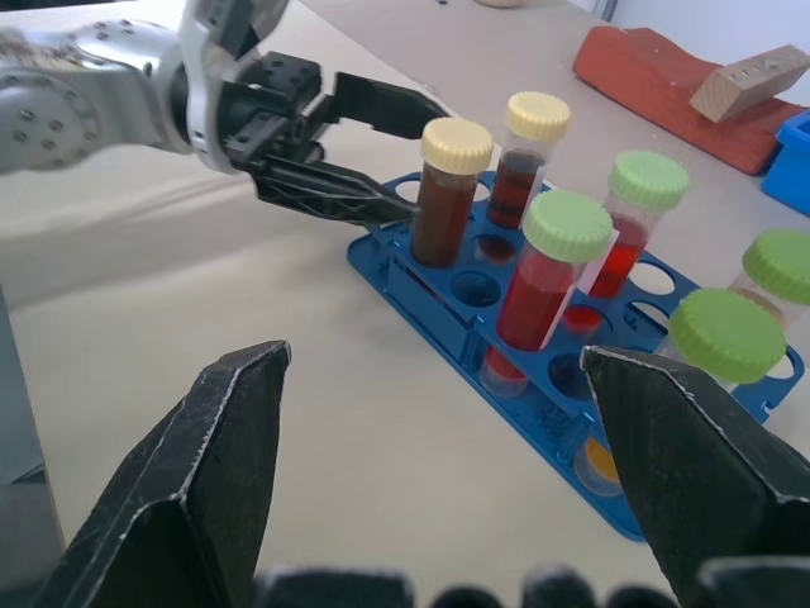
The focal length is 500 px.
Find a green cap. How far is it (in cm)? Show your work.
Pixel: (566, 224)
Edges: (529, 207), (606, 245)
Span in the image = √((606 - 529)² + (245 - 207)²) = 86 px
Physical span ≈ 3.3 cm
Distance from the camera = focal length · physical span / span in the image = 500 · 3.3 / 86 = 19.2 cm
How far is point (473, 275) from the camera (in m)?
0.28
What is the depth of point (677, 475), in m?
0.07
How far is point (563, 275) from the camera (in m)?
0.20
